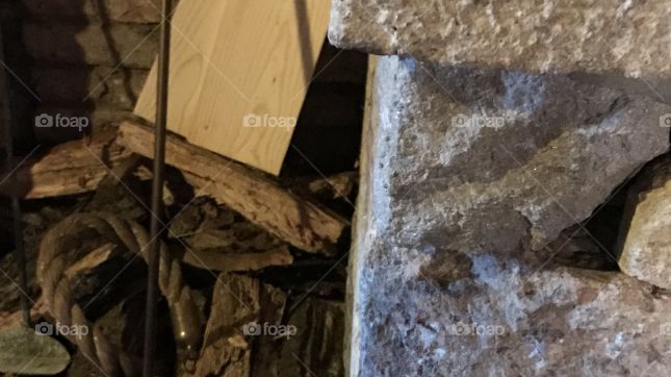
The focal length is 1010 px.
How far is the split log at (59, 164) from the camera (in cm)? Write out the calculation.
Edges: (3, 194), (123, 149)
Real span ≈ 37.7 cm
Span in pixels = sqrt((123 - 3)^2 + (194 - 149)^2) = 128 px
Distance = focal length * real span / span in pixels = 1010 * 37.7 / 128 = 297.5 cm
